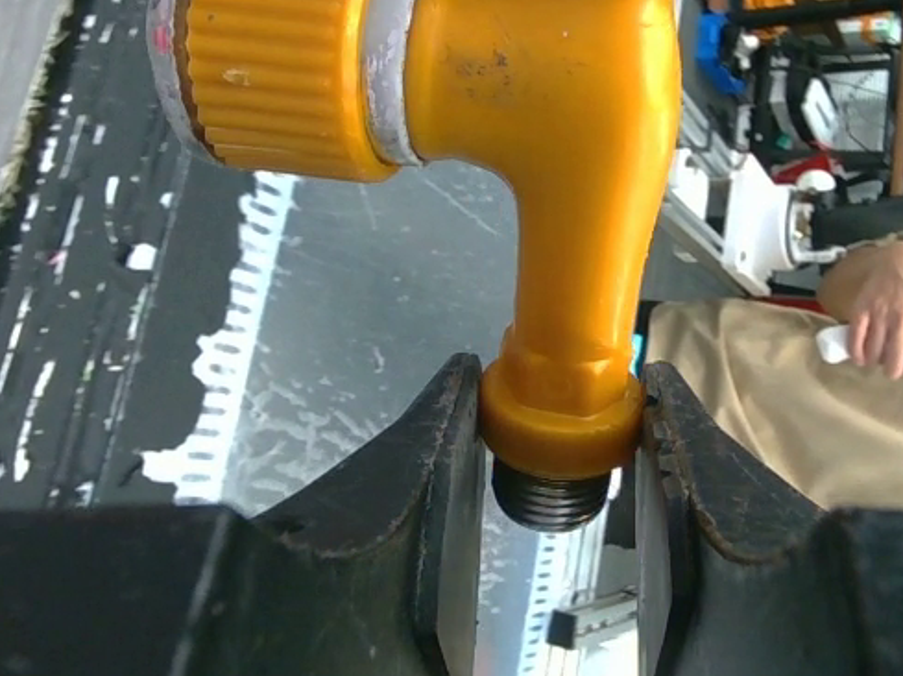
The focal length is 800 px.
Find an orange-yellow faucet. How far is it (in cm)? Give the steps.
Position in the image: (361, 58)
Edges: (149, 24), (664, 179)
Size in the image = sqrt((664 - 149)^2 + (179 - 24)^2) = 538 px
True size: about 6.9 cm
Depth = focal length * true size / size in the image = 800 * 6.9 / 538 = 10.3 cm
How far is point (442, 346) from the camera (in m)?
0.57
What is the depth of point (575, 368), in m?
0.12
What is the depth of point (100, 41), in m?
0.35
